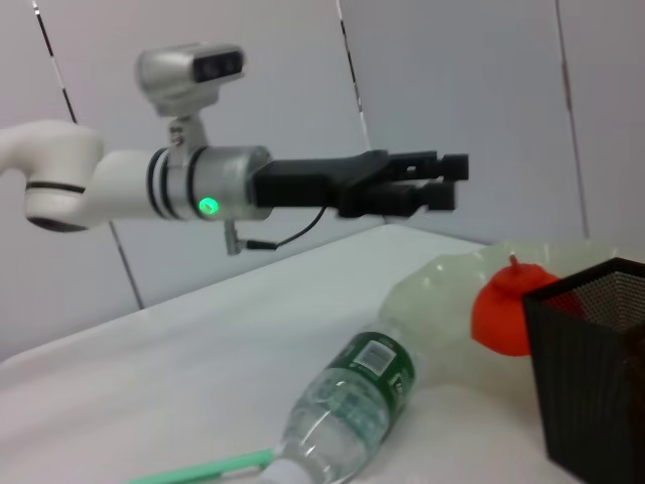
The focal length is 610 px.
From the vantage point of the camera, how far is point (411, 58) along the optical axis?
0.789 metres

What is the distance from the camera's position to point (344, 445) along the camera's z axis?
0.381 meters

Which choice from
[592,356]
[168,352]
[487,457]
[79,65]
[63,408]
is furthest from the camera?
[79,65]

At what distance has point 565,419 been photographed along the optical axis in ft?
1.129

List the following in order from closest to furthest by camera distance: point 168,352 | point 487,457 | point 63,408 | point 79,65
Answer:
point 487,457 → point 63,408 → point 168,352 → point 79,65

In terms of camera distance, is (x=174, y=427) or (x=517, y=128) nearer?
(x=174, y=427)

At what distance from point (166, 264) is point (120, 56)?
0.936 ft

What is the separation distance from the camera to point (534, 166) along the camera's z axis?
660 millimetres

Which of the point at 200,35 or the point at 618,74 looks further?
the point at 200,35

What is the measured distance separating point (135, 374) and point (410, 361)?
329 millimetres

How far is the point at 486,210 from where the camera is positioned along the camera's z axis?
0.761 metres

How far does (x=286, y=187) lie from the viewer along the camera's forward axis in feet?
1.422

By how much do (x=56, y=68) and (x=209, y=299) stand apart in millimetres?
353

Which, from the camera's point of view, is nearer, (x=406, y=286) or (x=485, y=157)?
(x=406, y=286)

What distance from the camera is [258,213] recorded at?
459 millimetres

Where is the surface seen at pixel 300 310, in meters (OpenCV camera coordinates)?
(-0.033, 0.078, 0.714)

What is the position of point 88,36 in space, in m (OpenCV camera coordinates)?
(-0.307, -0.263, 0.787)

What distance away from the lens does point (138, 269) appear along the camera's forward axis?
2.818ft

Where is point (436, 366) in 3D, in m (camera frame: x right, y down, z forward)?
(0.087, 0.099, 0.493)

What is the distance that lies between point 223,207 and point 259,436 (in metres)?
0.180

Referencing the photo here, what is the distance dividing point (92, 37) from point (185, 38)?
11.8 centimetres

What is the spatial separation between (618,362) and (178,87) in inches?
12.33

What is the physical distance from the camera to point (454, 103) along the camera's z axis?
2.437 ft
